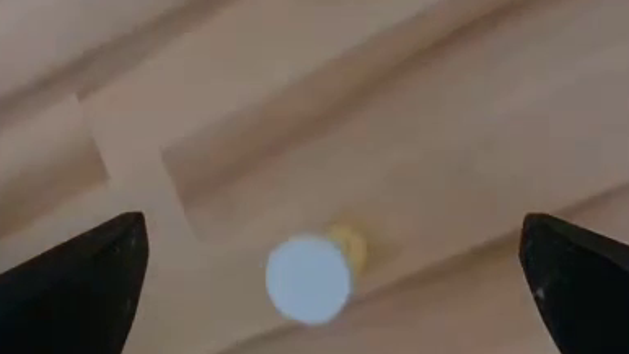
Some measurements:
Which ways, and how much each, should the gripper shift so its fingertips land on the white cap in centimeters? No need to be exact.
1 centimeter left, 3 centimeters down and 4 centimeters forward.
